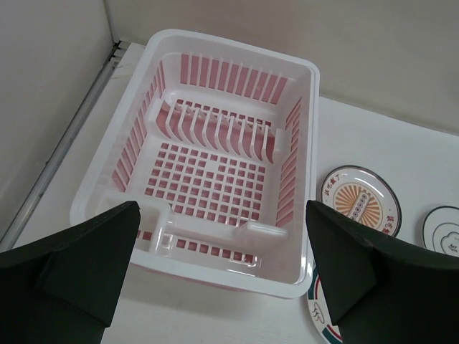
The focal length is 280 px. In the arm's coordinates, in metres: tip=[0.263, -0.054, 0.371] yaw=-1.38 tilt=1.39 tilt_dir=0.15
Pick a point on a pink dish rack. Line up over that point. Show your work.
Pink dish rack: pixel (209, 141)
Going straight down, the gripper lands at: (194, 274)
Error right in the picture ~ 0.023 m
Error up in the picture ~ 0.270 m
Picture right, in the arm's axes = (cos(yaw), sin(yaw)) = (cos(-1.38), sin(-1.38)) = (0.190, -0.982)
Picture up, in the arm's axes = (-sin(yaw), cos(yaw)) = (0.982, 0.190)
Move = error right * picture right + error up * picture up = 0.023 * (0.190, -0.982) + 0.270 * (0.982, 0.190) = (0.270, 0.029) m
Target = tip + move = (0.263, -0.054) + (0.270, 0.029) = (0.533, -0.025) m
Length of the move = sqrt(0.270**2 + 0.029**2) = 0.272 m
Already lined up (within 0.02 m)? 0.272 >= 0.02, so no
